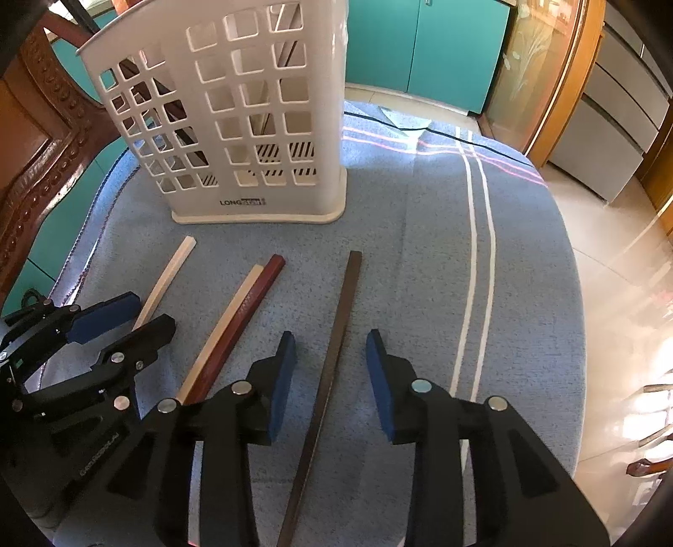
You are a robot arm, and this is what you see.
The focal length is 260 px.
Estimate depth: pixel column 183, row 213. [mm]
164mm
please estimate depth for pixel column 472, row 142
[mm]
201mm
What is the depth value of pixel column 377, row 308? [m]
0.133m
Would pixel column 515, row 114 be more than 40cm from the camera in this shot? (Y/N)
Y
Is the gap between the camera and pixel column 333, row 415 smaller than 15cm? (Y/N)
Y
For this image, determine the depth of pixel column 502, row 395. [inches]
4.1in
